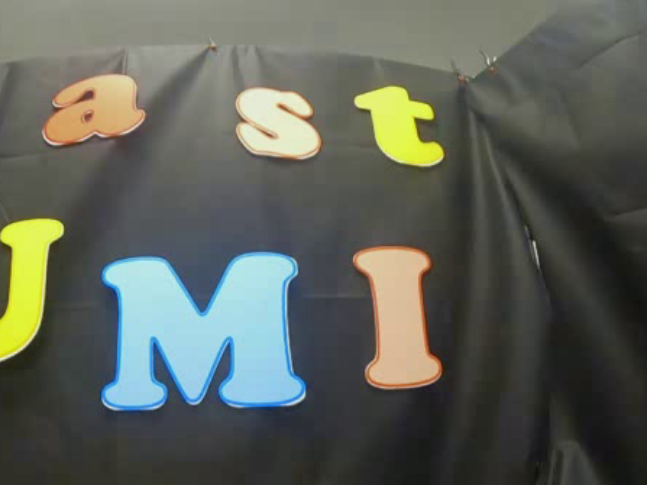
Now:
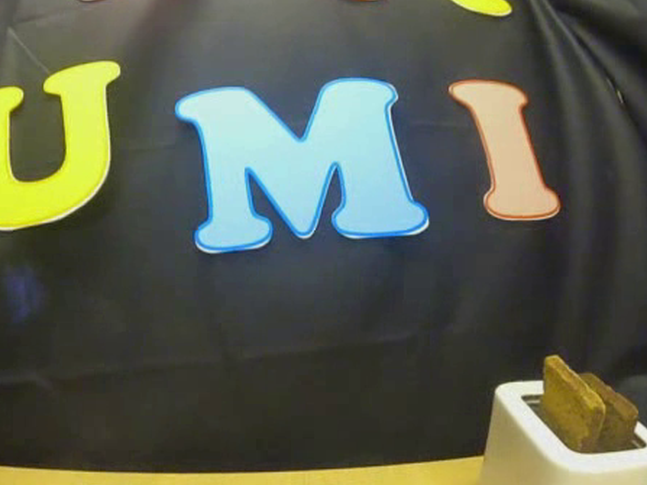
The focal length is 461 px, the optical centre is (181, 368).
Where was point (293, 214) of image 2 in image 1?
[186, 383]
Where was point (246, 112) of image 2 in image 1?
[160, 283]
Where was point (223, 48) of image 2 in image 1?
[155, 212]
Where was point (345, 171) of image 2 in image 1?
[236, 345]
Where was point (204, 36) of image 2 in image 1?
[141, 198]
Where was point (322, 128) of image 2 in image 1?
[223, 302]
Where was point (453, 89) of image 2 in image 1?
[357, 257]
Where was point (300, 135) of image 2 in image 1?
[202, 309]
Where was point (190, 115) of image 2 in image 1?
[113, 281]
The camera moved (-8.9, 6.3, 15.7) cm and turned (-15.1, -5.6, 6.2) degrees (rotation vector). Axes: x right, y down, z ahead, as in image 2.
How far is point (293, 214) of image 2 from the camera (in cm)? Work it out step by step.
Same point in image 1: (186, 383)
Lens distortion: too large to triangulate
Depth by eye ≈ 64.7 cm
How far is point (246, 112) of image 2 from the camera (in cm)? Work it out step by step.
Same point in image 1: (160, 283)
Lens distortion: too large to triangulate
Depth by eye ≈ 61.9 cm
